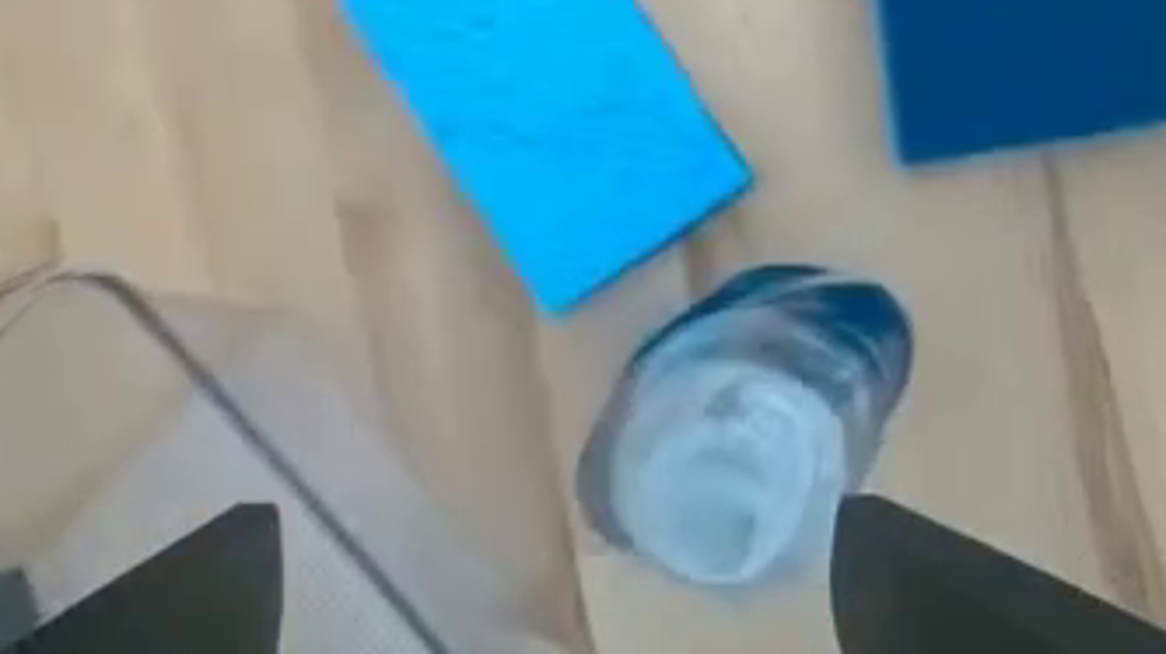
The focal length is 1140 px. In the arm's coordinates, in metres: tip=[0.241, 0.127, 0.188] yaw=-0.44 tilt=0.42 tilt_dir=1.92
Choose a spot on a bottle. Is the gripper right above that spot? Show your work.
Bottle: pixel (740, 421)
Where the gripper would land: (628, 479)
Offset right in the image ≈ 0.013 m
Offset up in the image ≈ 0.007 m
Image right, in the arm's axes = (cos(yaw), sin(yaw)) = (cos(-0.44), sin(-0.44)) = (0.905, -0.426)
Image up, in the arm's axes = (-sin(yaw), cos(yaw)) = (0.426, 0.905)
Move = offset right × image right + offset up × image up = 0.013 × (0.905, -0.426) + 0.007 × (0.426, 0.905) = (0.015, 0.001) m
Goal = tip + move = (0.241, 0.127) + (0.015, 0.001) = (0.256, 0.128) m
Distance to move = √(0.015² + 0.001²) = 0.015 m
Lined up (within 0.02 m)? 0.015 < 0.02, so yes
